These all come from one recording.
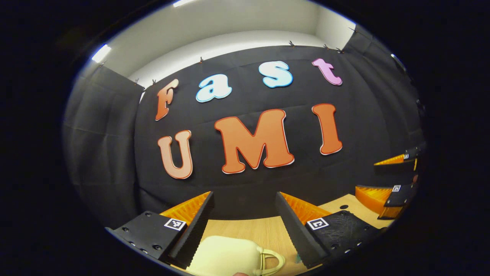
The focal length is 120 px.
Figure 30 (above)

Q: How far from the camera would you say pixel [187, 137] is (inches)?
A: 26.1 inches.
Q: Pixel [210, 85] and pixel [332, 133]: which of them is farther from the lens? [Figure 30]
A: Pixel [210, 85].
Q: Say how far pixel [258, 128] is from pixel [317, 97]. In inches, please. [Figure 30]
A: 16.8 inches.
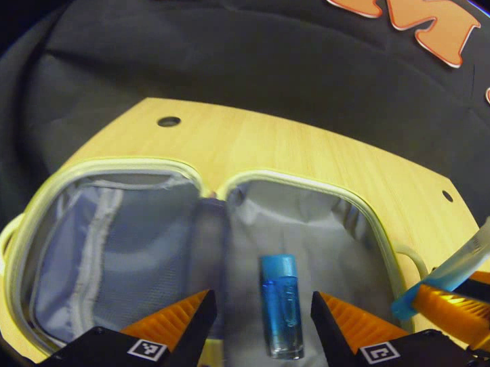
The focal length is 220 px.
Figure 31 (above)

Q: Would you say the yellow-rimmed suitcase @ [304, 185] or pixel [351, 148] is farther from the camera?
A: Pixel [351, 148].
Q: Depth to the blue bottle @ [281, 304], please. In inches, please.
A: 7.9 inches.
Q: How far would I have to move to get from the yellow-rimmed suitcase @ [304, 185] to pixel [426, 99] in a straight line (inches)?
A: 19.8 inches.
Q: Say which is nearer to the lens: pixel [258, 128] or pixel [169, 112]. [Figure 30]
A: Pixel [258, 128].
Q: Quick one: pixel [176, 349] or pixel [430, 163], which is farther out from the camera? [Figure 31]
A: Pixel [430, 163].
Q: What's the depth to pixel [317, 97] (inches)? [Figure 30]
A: 23.4 inches.
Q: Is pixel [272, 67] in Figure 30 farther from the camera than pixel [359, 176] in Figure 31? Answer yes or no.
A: Yes.
